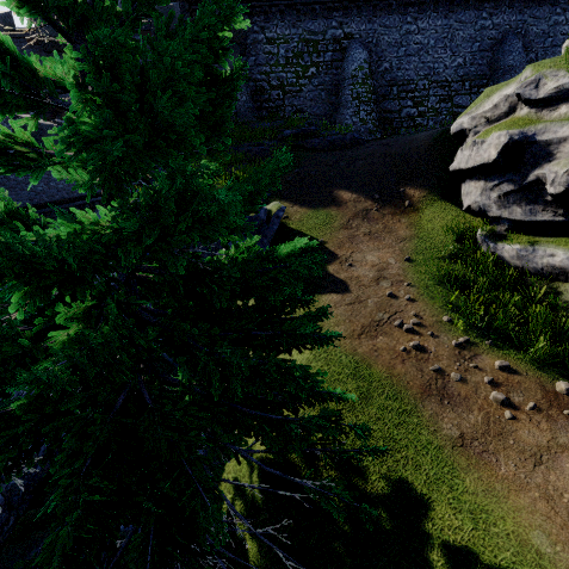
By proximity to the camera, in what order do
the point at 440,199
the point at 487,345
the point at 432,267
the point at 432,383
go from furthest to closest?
the point at 440,199, the point at 432,267, the point at 487,345, the point at 432,383

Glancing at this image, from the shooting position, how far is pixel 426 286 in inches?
447

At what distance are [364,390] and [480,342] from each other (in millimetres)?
3443

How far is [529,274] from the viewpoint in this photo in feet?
35.7

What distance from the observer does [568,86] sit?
9165 mm

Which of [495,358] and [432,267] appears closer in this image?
[495,358]

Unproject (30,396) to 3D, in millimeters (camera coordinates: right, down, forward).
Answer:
(-3003, 1332, 4899)

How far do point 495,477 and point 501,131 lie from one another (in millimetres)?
8810

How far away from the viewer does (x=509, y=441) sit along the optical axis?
7.05 metres

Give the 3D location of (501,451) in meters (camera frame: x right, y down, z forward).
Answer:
(4.08, 3.12, 6.91)

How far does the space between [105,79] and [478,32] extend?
29340 mm

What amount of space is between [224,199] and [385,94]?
26.0m

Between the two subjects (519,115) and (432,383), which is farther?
(519,115)

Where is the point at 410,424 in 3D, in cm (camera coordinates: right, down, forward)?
(259, 282, 762)

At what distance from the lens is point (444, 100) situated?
2495cm

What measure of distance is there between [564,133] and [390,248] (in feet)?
19.8

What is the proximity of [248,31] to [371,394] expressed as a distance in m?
24.6

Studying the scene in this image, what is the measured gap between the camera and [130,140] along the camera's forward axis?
324cm

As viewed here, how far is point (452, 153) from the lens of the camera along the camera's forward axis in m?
15.7

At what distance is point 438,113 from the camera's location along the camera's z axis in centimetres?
2523

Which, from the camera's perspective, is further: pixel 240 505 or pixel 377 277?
pixel 377 277

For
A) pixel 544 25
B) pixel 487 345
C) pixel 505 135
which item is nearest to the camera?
pixel 487 345

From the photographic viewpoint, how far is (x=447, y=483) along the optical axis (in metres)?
6.52
